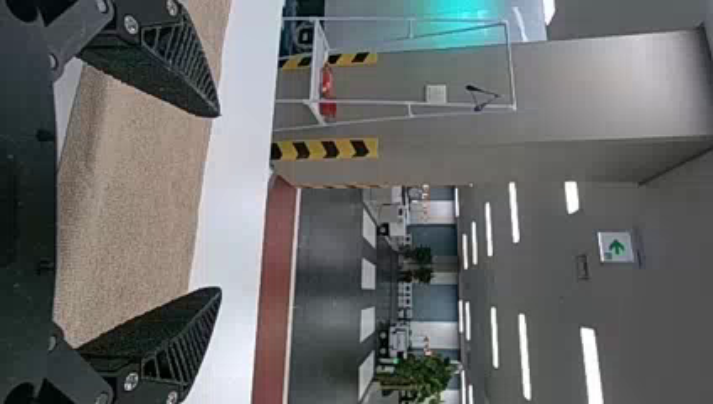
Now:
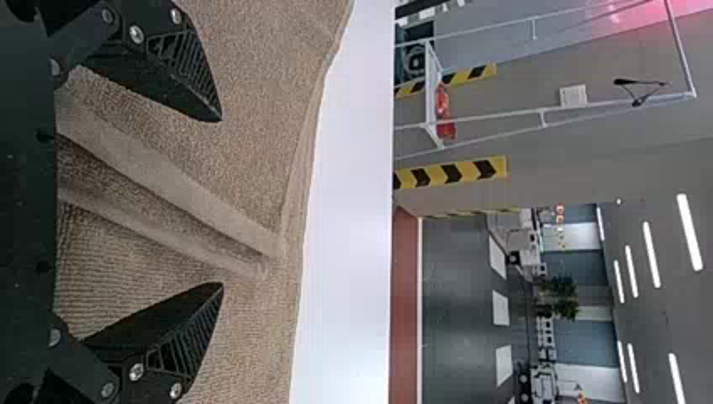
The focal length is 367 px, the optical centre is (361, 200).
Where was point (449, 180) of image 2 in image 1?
[327, 156]
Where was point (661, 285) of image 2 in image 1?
[493, 254]
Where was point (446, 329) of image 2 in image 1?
[317, 292]
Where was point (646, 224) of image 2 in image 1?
[488, 204]
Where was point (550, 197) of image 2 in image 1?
[414, 178]
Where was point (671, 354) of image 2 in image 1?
[493, 307]
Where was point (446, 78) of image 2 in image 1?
[332, 58]
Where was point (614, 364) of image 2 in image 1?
[455, 319]
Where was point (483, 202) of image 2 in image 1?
[356, 178]
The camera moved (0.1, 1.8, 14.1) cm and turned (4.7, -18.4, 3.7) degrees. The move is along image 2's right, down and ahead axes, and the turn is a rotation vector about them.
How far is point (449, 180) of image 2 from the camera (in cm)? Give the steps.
Same point in image 1: (327, 156)
Lens distortion: small
With the camera's turn undone = (327, 156) rotated by (-4.7, 18.4, -3.7) degrees = (444, 184)
Disparity in x = 444 - 449 = -5 px, too small to triangulate
Depth ≈ 214.3 cm
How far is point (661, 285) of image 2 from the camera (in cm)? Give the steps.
Same point in image 1: (493, 254)
Lens distortion: small
With the camera's turn undone = (493, 254) rotated by (-4.7, 18.4, -3.7) degrees = (659, 285)
Disparity in x = 659 - 661 = -2 px, too small to triangulate
Depth ≈ 632.1 cm
